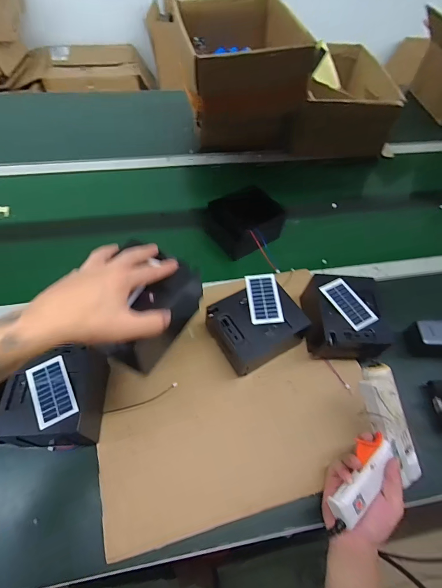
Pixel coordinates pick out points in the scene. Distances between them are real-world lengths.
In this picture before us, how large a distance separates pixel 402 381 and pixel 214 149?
0.79 meters

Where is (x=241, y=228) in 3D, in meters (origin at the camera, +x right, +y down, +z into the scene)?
(0.044, -0.139, 0.695)

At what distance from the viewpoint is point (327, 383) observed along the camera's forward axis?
52.1 cm

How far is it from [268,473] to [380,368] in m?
0.22

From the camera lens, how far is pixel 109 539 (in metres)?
0.39

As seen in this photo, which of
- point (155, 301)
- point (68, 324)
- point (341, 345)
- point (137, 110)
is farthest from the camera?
point (137, 110)

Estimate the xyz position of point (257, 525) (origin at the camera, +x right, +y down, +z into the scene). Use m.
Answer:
(0.050, 0.319, 0.405)

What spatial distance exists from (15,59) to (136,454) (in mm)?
1980

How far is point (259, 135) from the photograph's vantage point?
2.969 feet

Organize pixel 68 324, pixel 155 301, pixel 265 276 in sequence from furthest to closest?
pixel 265 276 > pixel 155 301 > pixel 68 324

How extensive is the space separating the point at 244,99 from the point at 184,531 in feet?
3.10

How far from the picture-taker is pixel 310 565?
1.652ft

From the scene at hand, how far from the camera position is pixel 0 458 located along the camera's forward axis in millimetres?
442

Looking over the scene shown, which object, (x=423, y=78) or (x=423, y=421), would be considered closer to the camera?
(x=423, y=421)

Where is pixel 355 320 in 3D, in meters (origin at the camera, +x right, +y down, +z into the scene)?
(0.222, 0.047, 0.517)

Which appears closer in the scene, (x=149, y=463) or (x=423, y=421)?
(x=149, y=463)

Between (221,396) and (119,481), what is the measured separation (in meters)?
0.19

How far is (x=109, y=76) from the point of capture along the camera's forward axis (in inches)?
68.53

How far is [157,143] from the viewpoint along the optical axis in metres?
1.19

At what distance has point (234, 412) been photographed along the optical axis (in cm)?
49.8

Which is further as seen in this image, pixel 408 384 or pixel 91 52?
pixel 91 52

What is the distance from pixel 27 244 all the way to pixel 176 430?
2.132 ft

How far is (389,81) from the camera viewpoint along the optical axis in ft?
3.05
